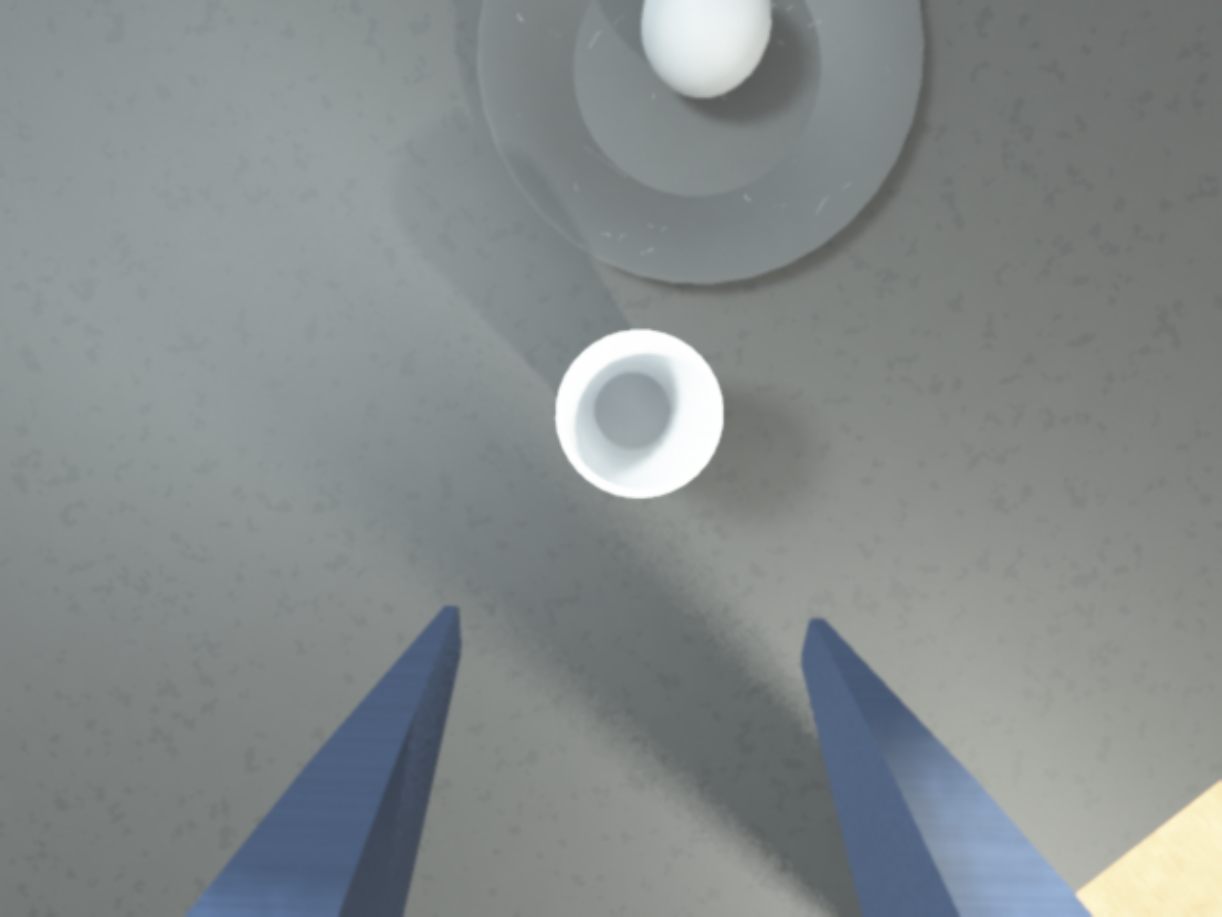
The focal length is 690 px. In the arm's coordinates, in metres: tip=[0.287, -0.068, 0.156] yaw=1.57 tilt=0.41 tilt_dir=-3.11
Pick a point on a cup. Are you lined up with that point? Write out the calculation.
Cup: at (638, 413)
Spot straight below the gripper: (620, 494)
Offset right in the picture ≈ 0.009 m
Offset up in the picture ≈ 0.049 m
Picture right, in the arm's axes = (cos(yaw), sin(yaw)) = (cos(1.57), sin(1.57)) = (0.001, 1.000)
Picture up, in the arm's axes = (-sin(yaw), cos(yaw)) = (-1.000, 0.001)
Move = offset right × picture right + offset up × picture up = 0.009 × (0.001, 1.000) + 0.049 × (-1.000, 0.001) = (-0.049, 0.009) m
Goal = tip + move = (0.287, -0.068) + (-0.049, 0.009) = (0.238, -0.059) m
Distance to move = √((-0.049)² + 0.009²) = 0.050 m
Lined up (within 0.02 m)? 0.050 ≥ 0.02, so no
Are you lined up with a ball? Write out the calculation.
Ball: at (705, 42)
Spot straight below the gripper: (620, 494)
Offset right in the picture ≈ 0.031 m
Offset up in the picture ≈ 0.232 m
Picture right, in the arm's axes = (cos(yaw), sin(yaw)) = (cos(1.57), sin(1.57)) = (0.001, 1.000)
Picture up, in the arm's axes = (-sin(yaw), cos(yaw)) = (-1.000, 0.001)
Move = offset right × picture right + offset up × picture up = 0.031 × (0.001, 1.000) + 0.232 × (-1.000, 0.001) = (-0.232, 0.031) m
Goal = tip + move = (0.287, -0.068) + (-0.232, 0.031) = (0.055, -0.037) m
Distance to move = √((-0.232)² + 0.031²) = 0.234 m
Lined up (within 0.02 m)? 0.234 ≥ 0.02, so no
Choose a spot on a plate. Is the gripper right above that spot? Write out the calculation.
Plate: at (699, 157)
Spot straight below the gripper: (620, 494)
Offset right in the picture ≈ 0.037 m
Offset up in the picture ≈ 0.198 m
Picture right, in the arm's axes = (cos(yaw), sin(yaw)) = (cos(1.57), sin(1.57)) = (0.001, 1.000)
Picture up, in the arm's axes = (-sin(yaw), cos(yaw)) = (-1.000, 0.001)
Move = offset right × picture right + offset up × picture up = 0.037 × (0.001, 1.000) + 0.198 × (-1.000, 0.001) = (-0.198, 0.037) m
Goal = tip + move = (0.287, -0.068) + (-0.198, 0.037) = (0.089, -0.031) m
Distance to move = √((-0.198)² + 0.037²) = 0.201 m
Lined up (within 0.02 m)? 0.201 ≥ 0.02, so no
